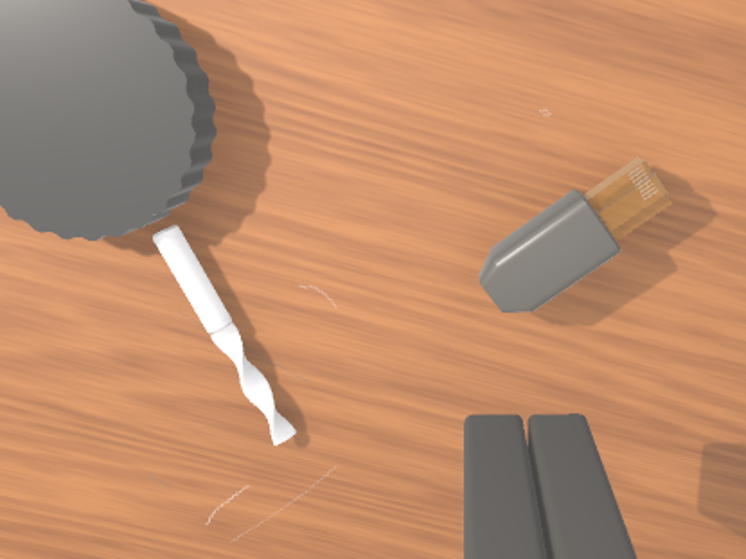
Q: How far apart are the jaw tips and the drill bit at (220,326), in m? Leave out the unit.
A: 0.083
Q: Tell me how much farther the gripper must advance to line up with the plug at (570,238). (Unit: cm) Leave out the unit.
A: 3.3
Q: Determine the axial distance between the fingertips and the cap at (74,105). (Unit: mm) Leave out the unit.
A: 37
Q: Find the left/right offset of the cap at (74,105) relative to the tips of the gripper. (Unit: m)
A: 0.096 left
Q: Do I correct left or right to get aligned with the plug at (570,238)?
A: right
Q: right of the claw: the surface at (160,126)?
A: no
